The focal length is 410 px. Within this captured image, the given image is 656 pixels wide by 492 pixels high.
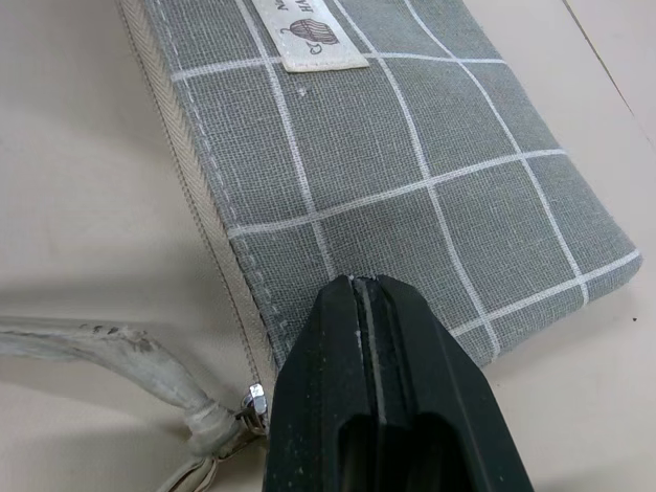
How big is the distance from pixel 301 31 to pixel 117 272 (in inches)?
3.12

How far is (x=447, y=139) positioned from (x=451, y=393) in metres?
0.082

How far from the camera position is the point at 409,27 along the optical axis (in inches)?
5.49

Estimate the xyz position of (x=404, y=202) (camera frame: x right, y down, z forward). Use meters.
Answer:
(0.020, -0.012, 0.111)

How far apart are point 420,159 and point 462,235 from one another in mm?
24

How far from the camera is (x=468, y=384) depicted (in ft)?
0.207

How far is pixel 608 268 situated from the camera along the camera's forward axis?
4.90 inches

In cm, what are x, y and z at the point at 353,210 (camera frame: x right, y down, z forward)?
(0.6, -0.9, 10.5)

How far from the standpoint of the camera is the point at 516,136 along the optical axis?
0.136 metres

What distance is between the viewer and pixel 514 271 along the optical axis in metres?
0.116

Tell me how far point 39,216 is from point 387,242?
0.086 metres

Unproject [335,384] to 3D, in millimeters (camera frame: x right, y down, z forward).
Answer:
(1, 20, 60)

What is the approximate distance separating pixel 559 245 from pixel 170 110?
0.115m

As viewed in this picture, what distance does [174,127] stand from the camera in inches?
3.79

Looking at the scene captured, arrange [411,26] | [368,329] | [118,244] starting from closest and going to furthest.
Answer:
[368,329]
[118,244]
[411,26]

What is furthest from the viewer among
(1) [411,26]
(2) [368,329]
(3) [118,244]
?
(1) [411,26]

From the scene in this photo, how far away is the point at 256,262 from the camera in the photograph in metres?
0.091

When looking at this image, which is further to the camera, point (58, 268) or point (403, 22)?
point (403, 22)

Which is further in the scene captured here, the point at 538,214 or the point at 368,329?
the point at 538,214

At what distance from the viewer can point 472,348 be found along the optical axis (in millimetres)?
103

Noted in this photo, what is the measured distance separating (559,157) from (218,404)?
133 mm

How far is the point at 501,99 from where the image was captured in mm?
141
